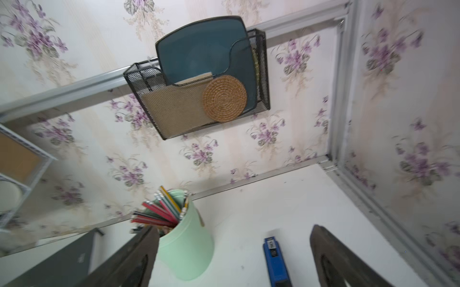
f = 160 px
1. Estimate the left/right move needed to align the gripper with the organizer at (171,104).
I'd say 12.8 cm left.
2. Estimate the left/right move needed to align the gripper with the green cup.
I'd say 8.9 cm left.
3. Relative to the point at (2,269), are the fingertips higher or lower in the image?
In the image, the fingertips appear higher than the point at (2,269).
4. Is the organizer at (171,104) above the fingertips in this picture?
Yes.
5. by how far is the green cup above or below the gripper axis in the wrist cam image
Should be 21.7 cm down.
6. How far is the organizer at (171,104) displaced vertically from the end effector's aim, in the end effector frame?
0.4 cm up in the wrist view.
